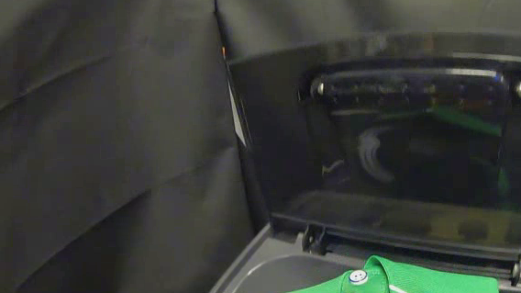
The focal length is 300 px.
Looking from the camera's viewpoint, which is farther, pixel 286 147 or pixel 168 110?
pixel 168 110

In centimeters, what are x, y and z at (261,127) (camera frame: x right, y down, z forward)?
(0.1, -2.3, 31.1)

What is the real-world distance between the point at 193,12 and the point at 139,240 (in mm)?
595

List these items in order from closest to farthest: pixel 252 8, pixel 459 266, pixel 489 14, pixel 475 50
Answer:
pixel 475 50 < pixel 459 266 < pixel 489 14 < pixel 252 8

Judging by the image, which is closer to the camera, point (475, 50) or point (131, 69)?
point (475, 50)

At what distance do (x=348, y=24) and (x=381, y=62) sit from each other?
1.566ft

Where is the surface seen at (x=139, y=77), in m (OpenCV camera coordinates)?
(-0.282, -0.176, 0.617)

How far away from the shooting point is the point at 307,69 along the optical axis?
0.805 feet

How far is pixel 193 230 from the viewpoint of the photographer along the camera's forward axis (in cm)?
68.8

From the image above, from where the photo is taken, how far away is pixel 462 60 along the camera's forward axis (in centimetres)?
16.1

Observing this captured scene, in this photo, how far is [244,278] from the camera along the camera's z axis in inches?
11.25

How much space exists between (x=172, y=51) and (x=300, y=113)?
0.495m

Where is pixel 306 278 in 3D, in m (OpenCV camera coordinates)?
(0.040, 0.161, 0.294)

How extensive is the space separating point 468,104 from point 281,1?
0.588 meters

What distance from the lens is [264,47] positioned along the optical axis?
2.210 ft

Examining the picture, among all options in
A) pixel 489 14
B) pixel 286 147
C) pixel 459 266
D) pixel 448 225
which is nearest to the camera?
pixel 459 266

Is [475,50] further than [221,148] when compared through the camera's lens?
No

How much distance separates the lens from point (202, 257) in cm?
69.5

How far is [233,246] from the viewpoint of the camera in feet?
2.399

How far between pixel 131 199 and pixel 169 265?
19.8 centimetres

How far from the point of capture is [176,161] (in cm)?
66.9

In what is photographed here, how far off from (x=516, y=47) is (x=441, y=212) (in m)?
0.178

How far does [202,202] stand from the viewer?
0.699 meters
